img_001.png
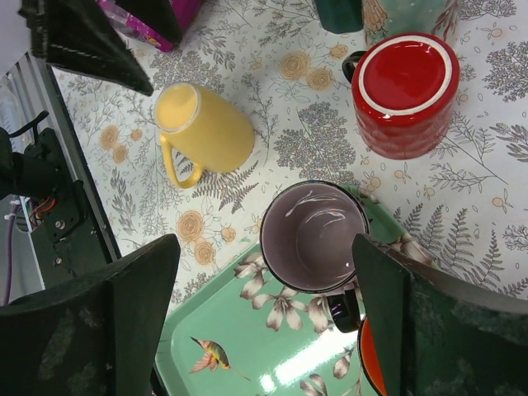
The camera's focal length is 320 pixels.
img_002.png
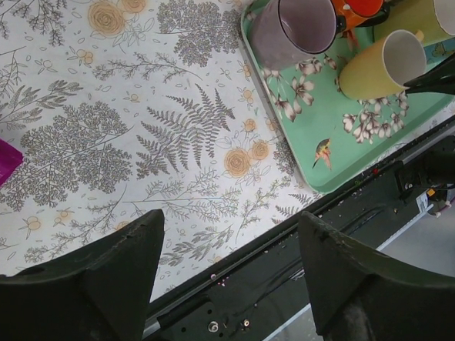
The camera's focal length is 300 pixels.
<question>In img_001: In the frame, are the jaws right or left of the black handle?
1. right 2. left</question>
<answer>2. left</answer>
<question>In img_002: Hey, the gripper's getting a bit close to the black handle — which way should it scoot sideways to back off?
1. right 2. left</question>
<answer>2. left</answer>
